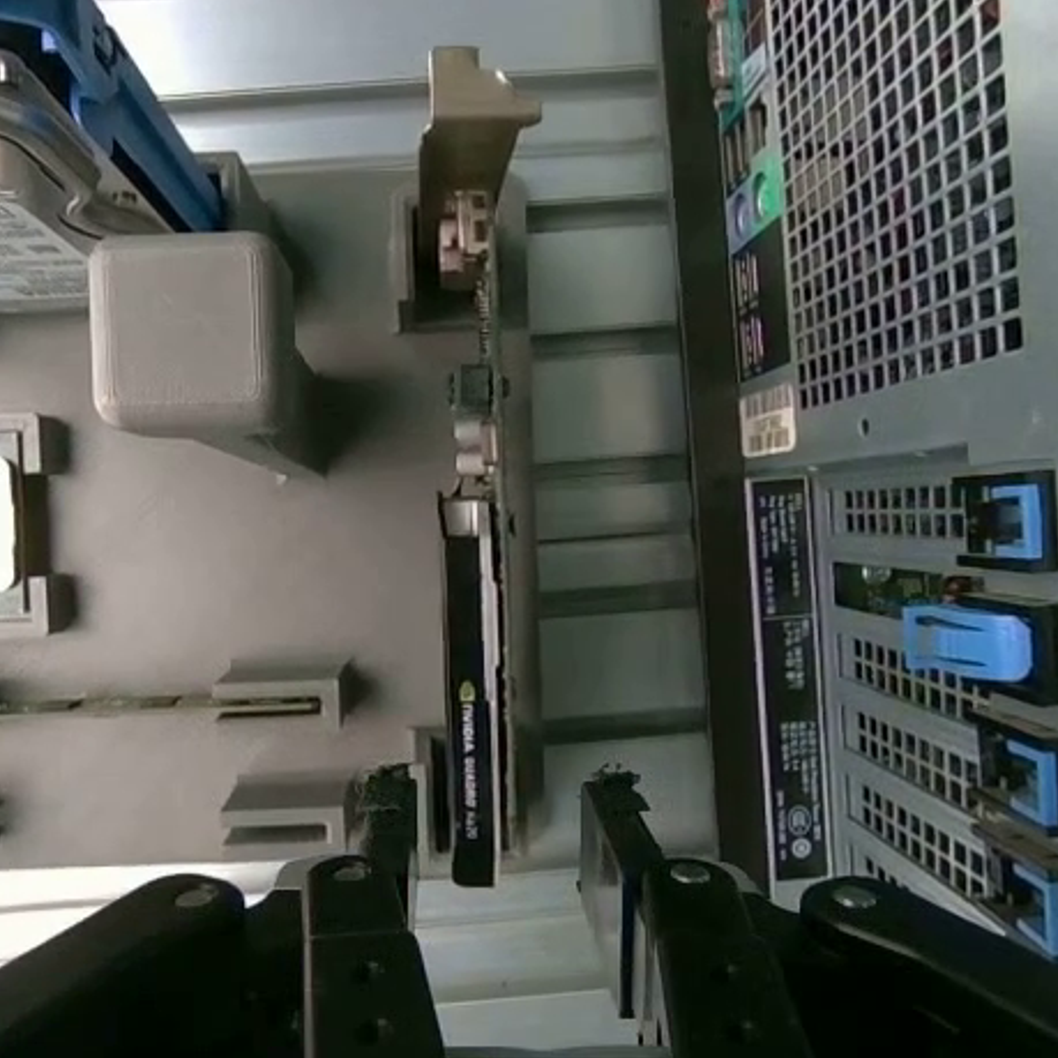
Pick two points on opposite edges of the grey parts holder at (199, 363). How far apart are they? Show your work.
Real span ≈ 3.0 cm
Edge pixels: (92, 362), (295, 352)
Apparent span = √((295 − 92)² + (362 − 352)²) = 203 px
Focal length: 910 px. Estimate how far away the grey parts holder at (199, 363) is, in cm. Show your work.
Depth = focal length × real span / apparent span = 910 × 3.0 / 203 = 13.4 cm
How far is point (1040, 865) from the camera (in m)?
0.139
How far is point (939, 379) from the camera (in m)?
0.162
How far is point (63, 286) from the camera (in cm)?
23.8
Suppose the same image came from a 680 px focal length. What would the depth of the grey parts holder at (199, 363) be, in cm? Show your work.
Depth = focal length × real span / apparent span = 680 × 3.0 / 203 = 10.0 cm
